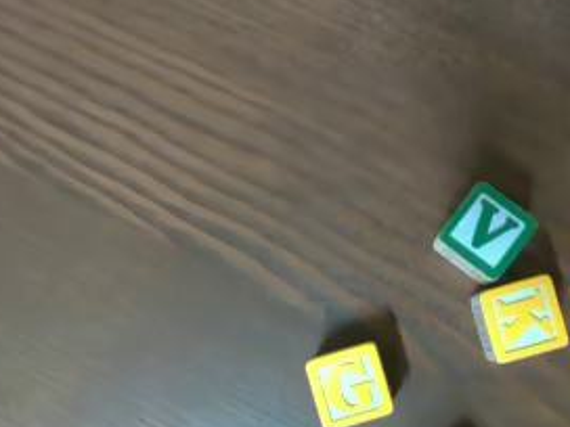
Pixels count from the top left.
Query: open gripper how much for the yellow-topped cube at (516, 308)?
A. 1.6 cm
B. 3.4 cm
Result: B. 3.4 cm
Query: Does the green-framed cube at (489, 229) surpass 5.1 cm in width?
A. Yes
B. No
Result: B. No
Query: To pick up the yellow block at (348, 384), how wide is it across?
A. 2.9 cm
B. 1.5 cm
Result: A. 2.9 cm
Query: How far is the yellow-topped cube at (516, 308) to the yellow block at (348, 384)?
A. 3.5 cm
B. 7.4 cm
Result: B. 7.4 cm
